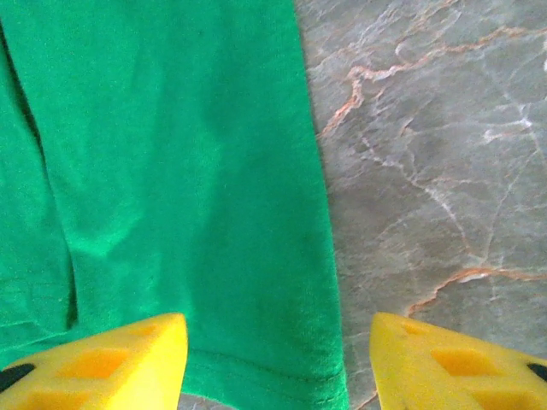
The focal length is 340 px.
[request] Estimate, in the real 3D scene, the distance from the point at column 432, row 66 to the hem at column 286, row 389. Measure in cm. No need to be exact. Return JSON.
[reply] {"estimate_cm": 12}
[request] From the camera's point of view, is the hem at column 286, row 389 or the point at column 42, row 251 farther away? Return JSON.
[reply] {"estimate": "point at column 42, row 251"}
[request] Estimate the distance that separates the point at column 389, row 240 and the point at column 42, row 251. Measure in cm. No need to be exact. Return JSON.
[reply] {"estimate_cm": 15}
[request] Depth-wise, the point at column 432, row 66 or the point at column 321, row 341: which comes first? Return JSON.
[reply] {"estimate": "point at column 432, row 66"}
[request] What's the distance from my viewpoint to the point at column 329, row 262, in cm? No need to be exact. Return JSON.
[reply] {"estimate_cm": 11}
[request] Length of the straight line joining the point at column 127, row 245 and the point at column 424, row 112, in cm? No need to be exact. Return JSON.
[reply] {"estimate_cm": 12}
